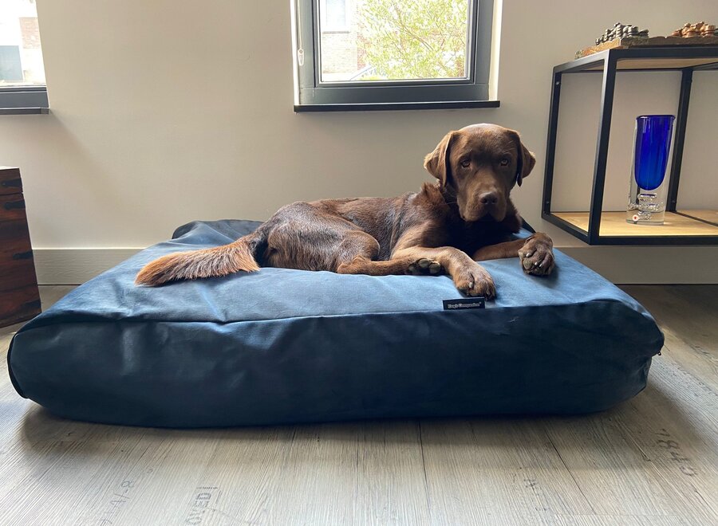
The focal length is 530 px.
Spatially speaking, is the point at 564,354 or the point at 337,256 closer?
the point at 564,354

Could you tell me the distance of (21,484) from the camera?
1.29m

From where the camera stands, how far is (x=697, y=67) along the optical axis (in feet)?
8.27

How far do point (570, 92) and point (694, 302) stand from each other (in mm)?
1190

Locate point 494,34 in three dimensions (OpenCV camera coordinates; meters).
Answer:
(0.69, -1.16, 2.69)

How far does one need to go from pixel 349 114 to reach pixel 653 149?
1432 millimetres

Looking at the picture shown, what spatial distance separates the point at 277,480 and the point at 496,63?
7.38 feet

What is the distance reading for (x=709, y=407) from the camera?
1.58 metres

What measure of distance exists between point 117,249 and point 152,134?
67 cm

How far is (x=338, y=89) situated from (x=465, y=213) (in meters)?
1.25

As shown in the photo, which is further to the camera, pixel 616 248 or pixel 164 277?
pixel 616 248

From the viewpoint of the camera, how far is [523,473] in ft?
4.24

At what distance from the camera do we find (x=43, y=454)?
4.60 feet

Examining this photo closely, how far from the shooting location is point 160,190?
2.85 m

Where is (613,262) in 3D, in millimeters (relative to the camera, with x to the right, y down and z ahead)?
(1350, -2, 2801)

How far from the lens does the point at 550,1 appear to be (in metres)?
2.55

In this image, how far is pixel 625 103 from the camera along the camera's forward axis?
267cm

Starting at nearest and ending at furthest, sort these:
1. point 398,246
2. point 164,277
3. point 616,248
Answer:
point 164,277 < point 398,246 < point 616,248

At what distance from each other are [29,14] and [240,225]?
5.68 ft

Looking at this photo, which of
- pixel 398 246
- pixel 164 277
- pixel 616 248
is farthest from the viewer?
pixel 616 248

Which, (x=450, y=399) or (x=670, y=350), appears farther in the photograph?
(x=670, y=350)

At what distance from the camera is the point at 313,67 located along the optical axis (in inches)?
110

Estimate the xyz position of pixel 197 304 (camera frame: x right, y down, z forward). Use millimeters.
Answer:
(-479, 122, 1562)
